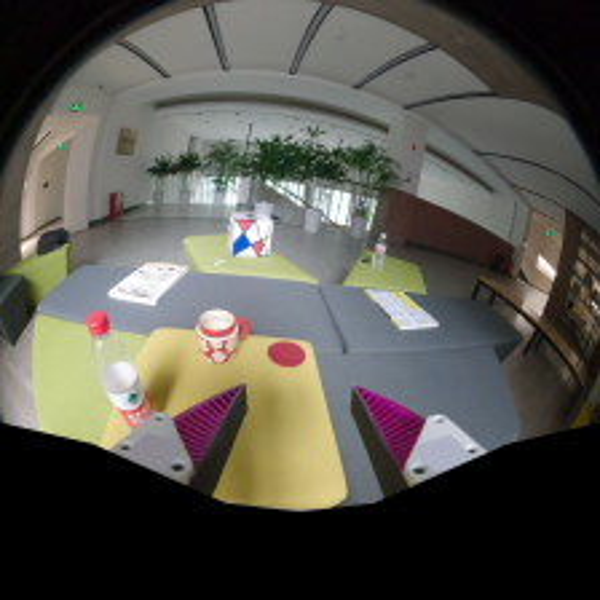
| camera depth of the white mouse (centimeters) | Not in the image |
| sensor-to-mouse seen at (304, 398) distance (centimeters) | No mouse in this image |
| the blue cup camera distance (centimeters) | Not visible |
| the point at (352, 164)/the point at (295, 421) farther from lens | point at (352, 164) |
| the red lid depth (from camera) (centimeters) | 55.2 |
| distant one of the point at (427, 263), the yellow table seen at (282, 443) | point at (427, 263) |
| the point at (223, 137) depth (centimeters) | 703.9 |
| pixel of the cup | (218, 333) |
